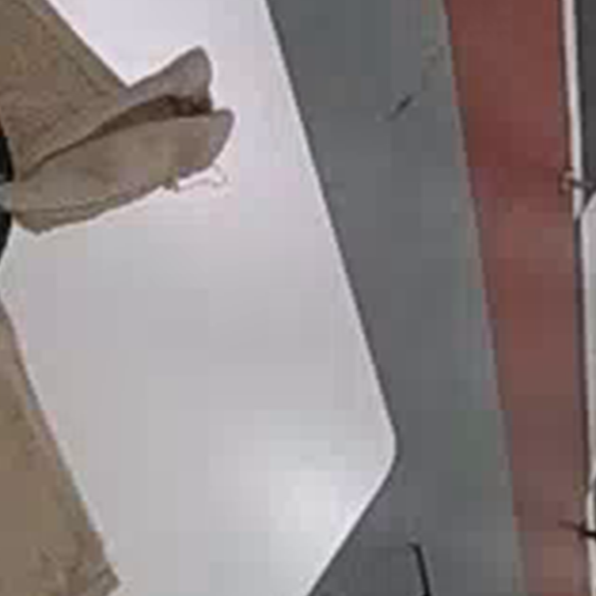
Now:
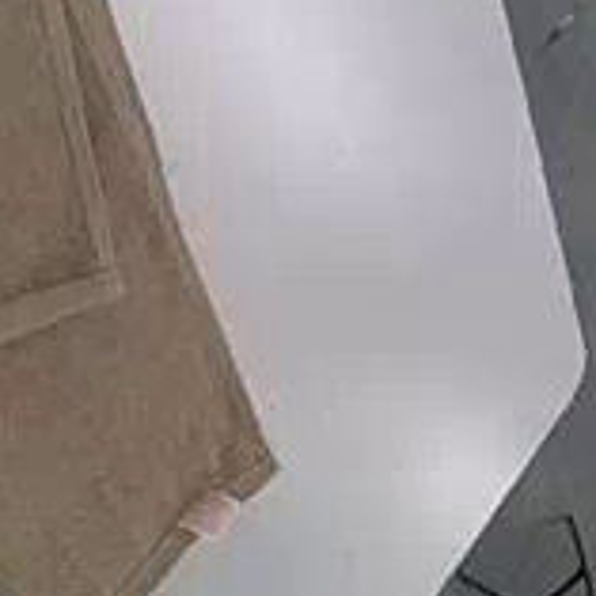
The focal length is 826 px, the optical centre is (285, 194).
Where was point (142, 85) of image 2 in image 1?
[5, 294]
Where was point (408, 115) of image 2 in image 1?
[232, 277]
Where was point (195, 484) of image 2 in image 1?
out of view
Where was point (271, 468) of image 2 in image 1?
[112, 583]
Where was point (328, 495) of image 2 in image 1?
[162, 592]
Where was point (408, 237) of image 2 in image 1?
[233, 372]
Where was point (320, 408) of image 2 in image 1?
[156, 521]
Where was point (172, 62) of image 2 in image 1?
[31, 272]
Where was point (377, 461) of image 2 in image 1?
[207, 557]
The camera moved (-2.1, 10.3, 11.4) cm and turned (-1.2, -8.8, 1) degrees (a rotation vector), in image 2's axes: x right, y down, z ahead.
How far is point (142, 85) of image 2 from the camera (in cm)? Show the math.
Same point in image 1: (5, 294)
Lens distortion: small
Corrected for the turn = (5, 294) rotated by (1.2, 8.8, -1) degrees = (142, 277)
Disparity in y = 277 - 85 = 192 px
Pixels from centre = 277 - 194 = 83 px
Depth = (focal length × move down - pixels from centre × move ahead) / disparity = (826 × 10.3 - 83 × 11.4) / 192 = (8507.8 - 946.2) / 192 = 7561.6 / 192 = 39.4 cm
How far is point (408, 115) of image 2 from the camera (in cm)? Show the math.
Same point in image 1: (232, 277)
Lens distortion: small
Corrected for the turn = (232, 277) rotated by (1.2, 8.8, -1) degrees = (360, 259)
Disparity in y = 259 - 115 = 144 px
Pixels from centre = 259 - 194 = 65 px
Depth = (focal length × move down - pixels from centre × move ahead) / disparity = (826 × 10.3 - 65 × 11.4) / 144 = (8507.8 - 741) / 144 = 7766.8 / 144 = 53.9 cm
